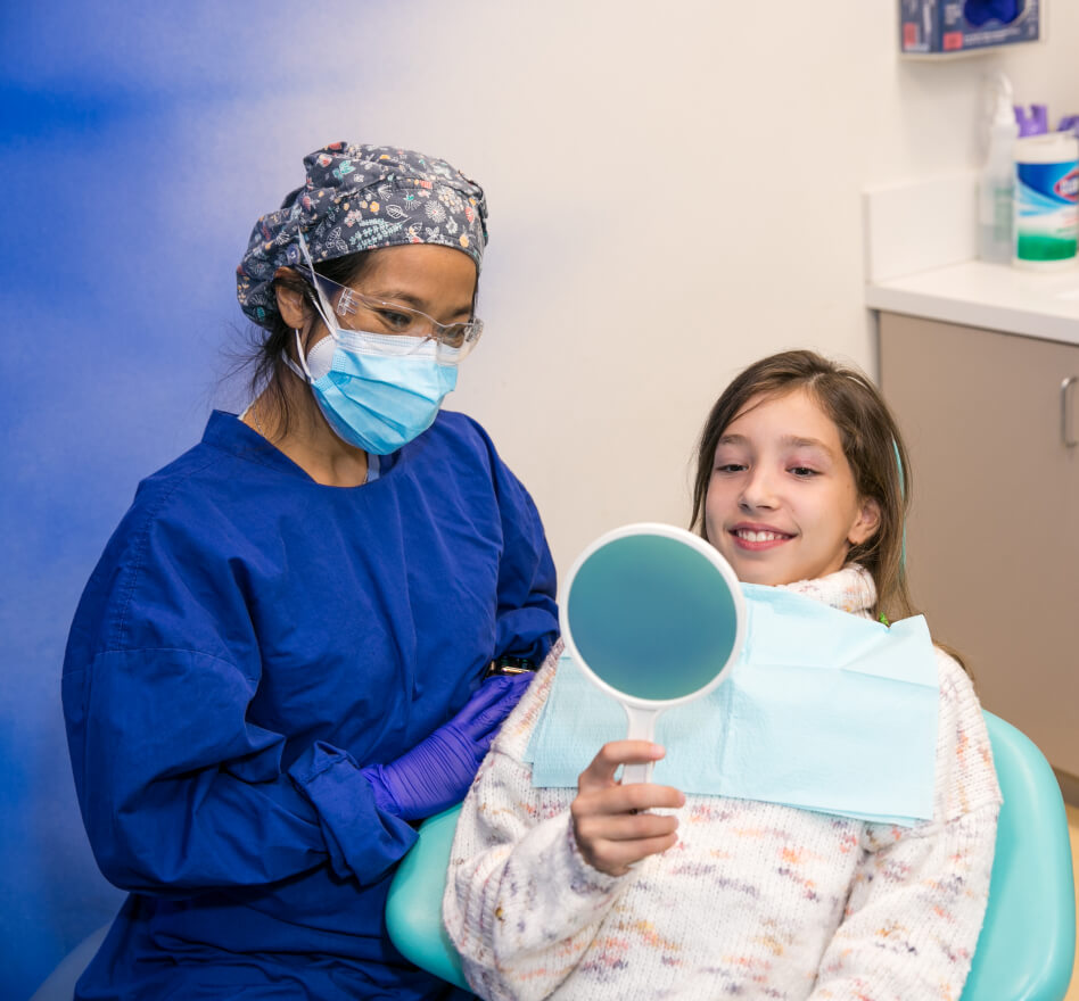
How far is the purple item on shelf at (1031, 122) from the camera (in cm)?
234.8
